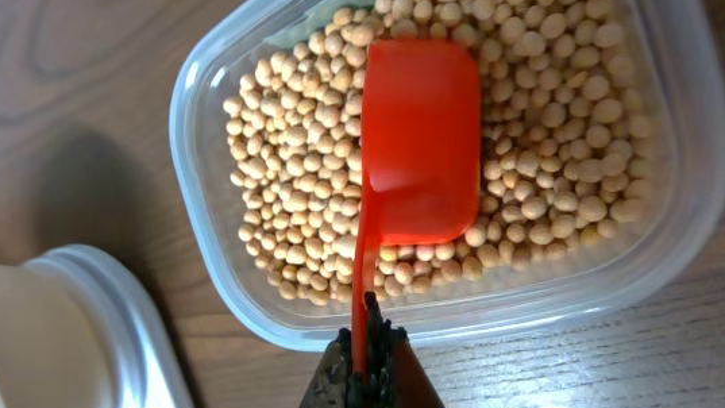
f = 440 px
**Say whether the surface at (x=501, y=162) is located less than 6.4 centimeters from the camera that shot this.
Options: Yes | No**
No

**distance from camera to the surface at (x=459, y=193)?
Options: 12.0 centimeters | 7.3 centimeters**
12.0 centimeters

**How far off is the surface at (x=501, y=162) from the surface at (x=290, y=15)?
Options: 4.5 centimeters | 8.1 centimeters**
8.1 centimeters

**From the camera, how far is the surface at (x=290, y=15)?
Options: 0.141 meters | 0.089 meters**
0.141 meters

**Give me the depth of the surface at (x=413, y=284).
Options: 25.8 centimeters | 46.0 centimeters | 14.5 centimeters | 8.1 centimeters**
14.5 centimeters

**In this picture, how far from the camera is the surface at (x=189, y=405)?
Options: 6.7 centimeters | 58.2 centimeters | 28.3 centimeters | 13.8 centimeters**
28.3 centimeters

